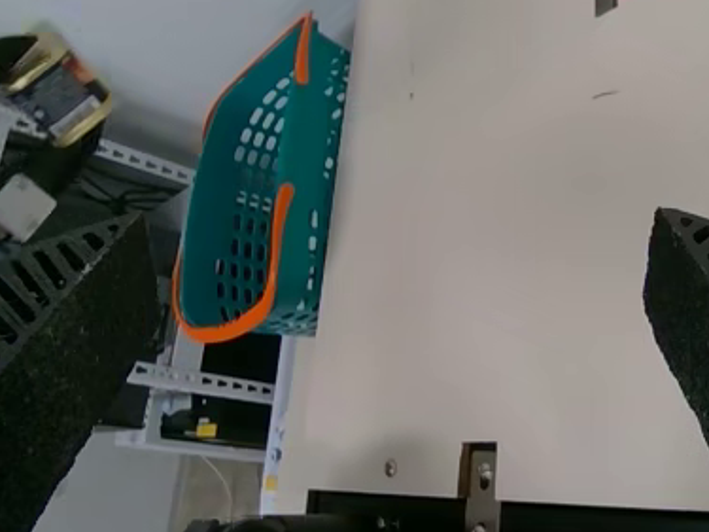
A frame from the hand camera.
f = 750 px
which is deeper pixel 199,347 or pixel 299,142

Pixel 199,347 is further.

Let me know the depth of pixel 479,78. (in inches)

About 25.6 in.

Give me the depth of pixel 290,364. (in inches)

41.1 in from the camera.

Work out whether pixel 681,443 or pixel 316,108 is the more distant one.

Pixel 316,108 lies farther out.

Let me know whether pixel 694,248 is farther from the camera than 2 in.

yep

